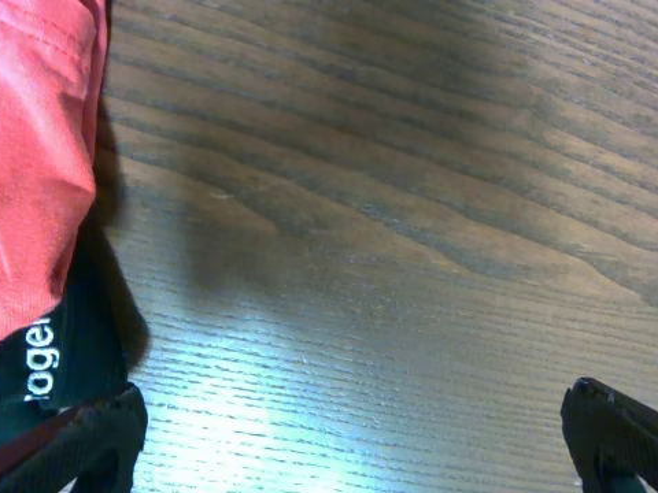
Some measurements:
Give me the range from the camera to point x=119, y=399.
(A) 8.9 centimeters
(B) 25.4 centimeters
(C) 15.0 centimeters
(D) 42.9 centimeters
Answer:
A
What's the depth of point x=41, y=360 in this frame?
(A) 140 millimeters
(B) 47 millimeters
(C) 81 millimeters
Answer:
A
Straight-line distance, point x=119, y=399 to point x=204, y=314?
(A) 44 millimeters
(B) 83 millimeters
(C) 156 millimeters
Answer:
B
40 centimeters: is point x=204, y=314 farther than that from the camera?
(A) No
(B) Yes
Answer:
A
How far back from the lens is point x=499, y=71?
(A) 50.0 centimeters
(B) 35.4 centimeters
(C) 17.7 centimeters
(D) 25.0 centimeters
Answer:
C
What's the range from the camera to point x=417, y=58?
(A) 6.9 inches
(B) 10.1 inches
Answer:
A
